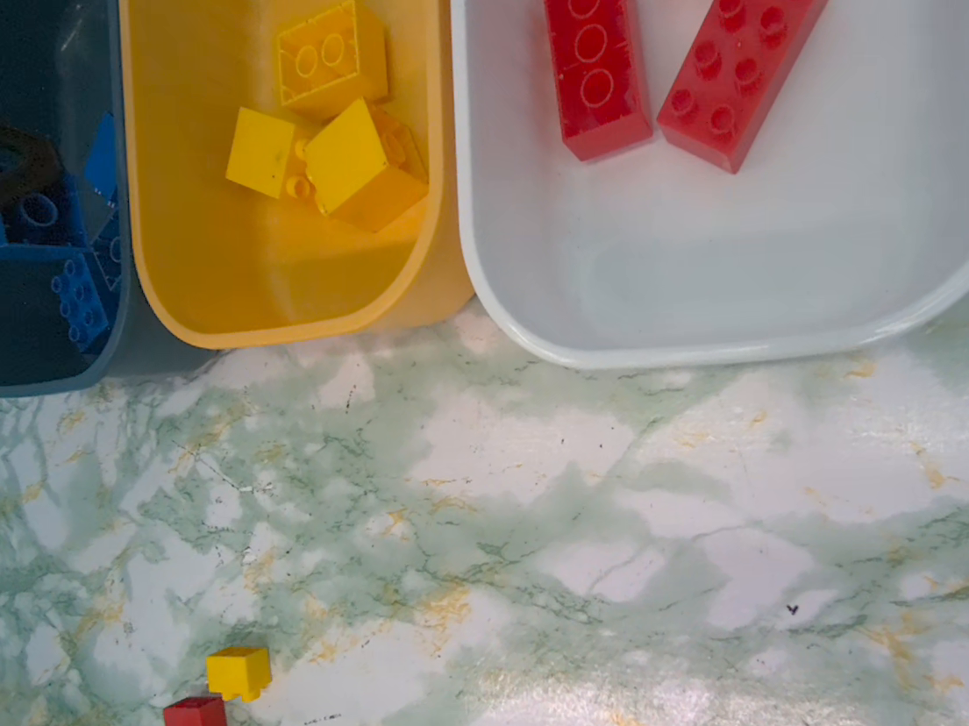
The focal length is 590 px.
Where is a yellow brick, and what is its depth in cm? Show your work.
Location: (331, 52)
Edges: (278, 83), (384, 41)
Size in pixels = √((384 − 278)² + (83 − 41)²) = 114 px
Physical size ≈ 5.6 cm
Distance from the camera = focal length × physical size / size in pixels = 590 × 5.6 / 114 = 29.0 cm
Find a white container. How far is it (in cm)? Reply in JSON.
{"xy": [641, 260], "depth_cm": 23.9}
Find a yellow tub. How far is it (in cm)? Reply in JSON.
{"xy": [255, 274], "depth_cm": 30.8}
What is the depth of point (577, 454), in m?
0.257
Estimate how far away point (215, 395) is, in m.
0.342
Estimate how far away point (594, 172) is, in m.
0.245
